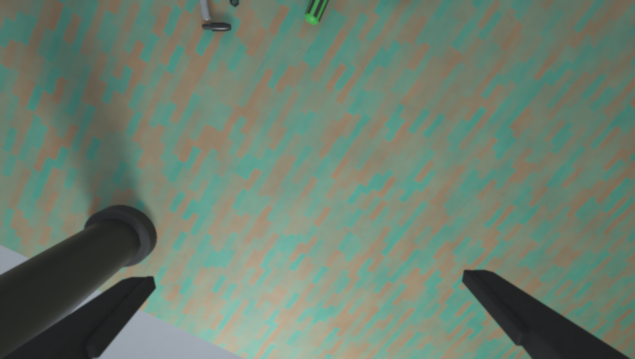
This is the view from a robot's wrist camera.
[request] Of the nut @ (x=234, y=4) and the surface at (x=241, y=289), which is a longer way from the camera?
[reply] The surface at (x=241, y=289) is the farther one.
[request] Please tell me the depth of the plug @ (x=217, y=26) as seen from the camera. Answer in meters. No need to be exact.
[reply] 0.30 meters from the camera.
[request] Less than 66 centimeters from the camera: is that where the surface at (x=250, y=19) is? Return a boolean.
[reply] True
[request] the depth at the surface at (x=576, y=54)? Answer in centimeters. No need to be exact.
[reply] 33 centimeters or so.
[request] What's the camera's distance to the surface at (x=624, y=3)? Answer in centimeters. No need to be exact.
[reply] 32 centimeters.
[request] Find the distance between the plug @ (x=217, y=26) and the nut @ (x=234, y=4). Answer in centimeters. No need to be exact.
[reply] Close to 3 centimeters.
